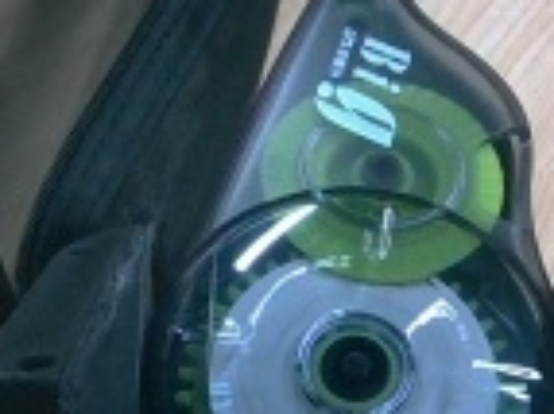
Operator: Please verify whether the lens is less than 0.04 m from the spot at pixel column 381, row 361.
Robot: no
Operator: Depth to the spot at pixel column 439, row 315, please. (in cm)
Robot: 9.4
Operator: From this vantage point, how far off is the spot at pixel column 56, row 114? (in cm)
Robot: 25.6
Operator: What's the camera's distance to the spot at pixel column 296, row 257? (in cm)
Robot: 9.6
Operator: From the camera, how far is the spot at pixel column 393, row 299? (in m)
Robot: 0.094
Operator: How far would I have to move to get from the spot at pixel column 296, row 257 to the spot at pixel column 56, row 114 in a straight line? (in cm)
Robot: 17.7
